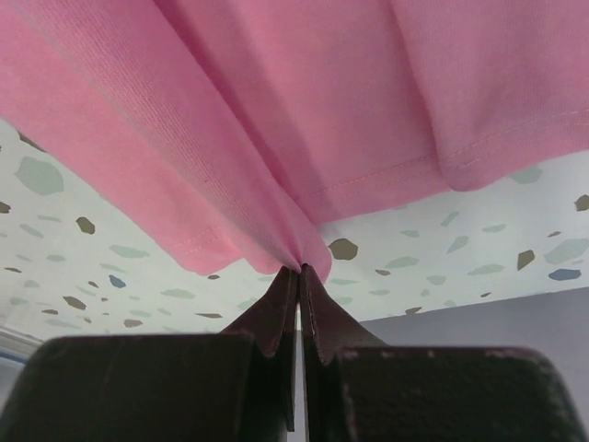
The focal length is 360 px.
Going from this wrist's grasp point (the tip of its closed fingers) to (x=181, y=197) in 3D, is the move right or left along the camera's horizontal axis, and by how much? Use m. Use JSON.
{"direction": "left", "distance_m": 0.049}

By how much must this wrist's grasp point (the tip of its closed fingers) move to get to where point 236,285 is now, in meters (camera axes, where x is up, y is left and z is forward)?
(-0.017, 0.037, 0.067)

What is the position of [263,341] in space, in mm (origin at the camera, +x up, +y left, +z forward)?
(-23, 8, 73)

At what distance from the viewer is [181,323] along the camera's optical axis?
27.0 cm

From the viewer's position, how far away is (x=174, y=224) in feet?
0.53

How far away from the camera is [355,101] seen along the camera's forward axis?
0.11m

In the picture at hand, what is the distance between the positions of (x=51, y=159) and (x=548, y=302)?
0.888 feet

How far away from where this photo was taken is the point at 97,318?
270mm

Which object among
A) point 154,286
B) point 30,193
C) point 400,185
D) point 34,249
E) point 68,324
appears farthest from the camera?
point 68,324

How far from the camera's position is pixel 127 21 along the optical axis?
3.38 inches

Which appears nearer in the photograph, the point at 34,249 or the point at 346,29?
the point at 346,29

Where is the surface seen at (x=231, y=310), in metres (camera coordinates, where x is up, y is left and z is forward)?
(-0.057, 0.048, 0.245)

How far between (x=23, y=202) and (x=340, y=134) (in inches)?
5.80

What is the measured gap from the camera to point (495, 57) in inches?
3.76

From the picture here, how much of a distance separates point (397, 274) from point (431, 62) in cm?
12.4

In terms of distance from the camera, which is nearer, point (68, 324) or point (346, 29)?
point (346, 29)

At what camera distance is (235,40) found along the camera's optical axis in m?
0.10

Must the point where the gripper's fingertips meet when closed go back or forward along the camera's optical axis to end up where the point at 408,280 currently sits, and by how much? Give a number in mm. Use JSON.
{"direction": "forward", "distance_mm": 51}

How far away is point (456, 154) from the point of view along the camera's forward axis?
0.378 ft

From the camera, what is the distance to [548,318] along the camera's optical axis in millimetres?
230

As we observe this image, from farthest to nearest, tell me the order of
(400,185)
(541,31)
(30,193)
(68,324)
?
(68,324) > (30,193) > (400,185) > (541,31)

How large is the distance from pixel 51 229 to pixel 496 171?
20.0 cm

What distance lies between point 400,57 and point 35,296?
0.27m

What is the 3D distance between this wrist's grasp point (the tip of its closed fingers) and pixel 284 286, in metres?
0.04

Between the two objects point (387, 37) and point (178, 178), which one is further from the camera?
point (178, 178)

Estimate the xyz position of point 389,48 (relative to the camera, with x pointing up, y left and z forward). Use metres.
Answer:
(0.048, -0.024, 0.098)

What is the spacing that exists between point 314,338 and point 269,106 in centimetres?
7.4
